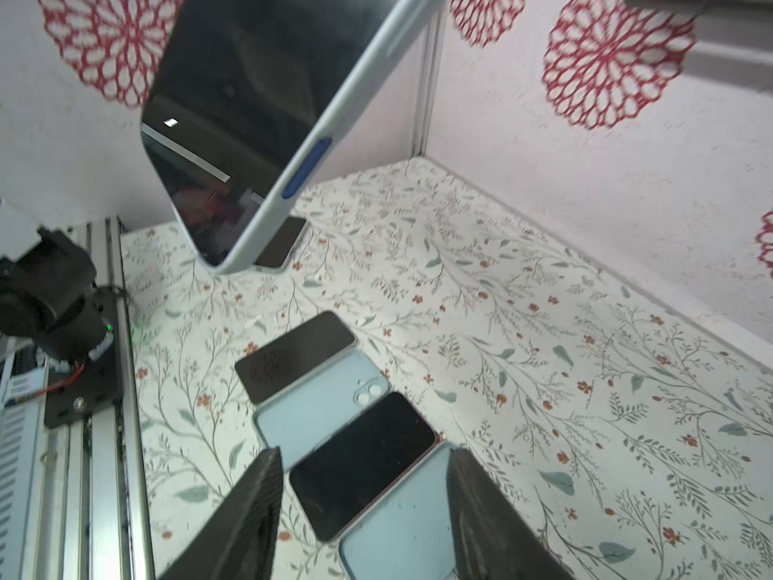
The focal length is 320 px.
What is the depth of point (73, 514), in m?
0.299
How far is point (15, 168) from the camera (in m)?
0.524
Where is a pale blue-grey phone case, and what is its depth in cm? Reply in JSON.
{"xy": [319, 403], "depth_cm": 37.8}
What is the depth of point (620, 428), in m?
0.369
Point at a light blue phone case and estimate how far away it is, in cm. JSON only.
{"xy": [396, 544], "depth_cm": 28.9}
